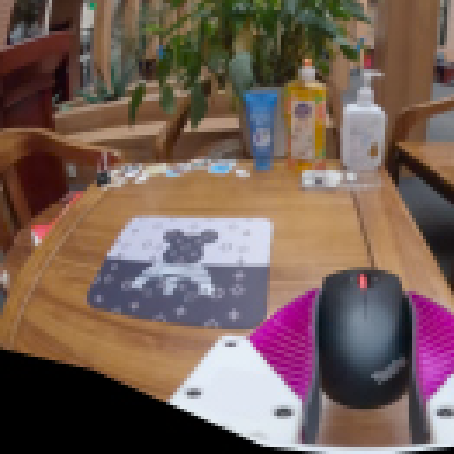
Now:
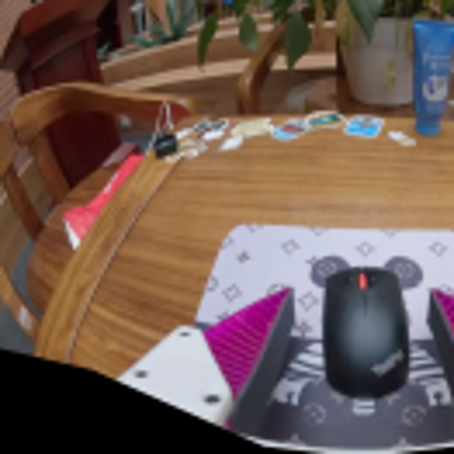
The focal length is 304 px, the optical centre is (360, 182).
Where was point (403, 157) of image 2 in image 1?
[238, 183]
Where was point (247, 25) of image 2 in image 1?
[166, 93]
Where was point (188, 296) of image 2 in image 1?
[106, 248]
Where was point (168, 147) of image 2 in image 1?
[104, 179]
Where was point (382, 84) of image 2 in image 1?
hidden
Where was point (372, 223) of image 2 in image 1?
[203, 216]
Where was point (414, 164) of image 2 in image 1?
[242, 187]
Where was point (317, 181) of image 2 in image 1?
[182, 197]
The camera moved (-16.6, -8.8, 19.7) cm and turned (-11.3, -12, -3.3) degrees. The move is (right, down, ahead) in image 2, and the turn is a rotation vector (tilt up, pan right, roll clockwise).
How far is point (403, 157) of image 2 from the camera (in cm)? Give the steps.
Match in image 1: (238, 183)
Lens distortion: too large to triangulate
Depth by eye ≈ 37.6 cm
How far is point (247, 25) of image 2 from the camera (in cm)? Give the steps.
Match in image 1: (166, 93)
Lens distortion: too large to triangulate
Depth by eye ≈ 83.4 cm
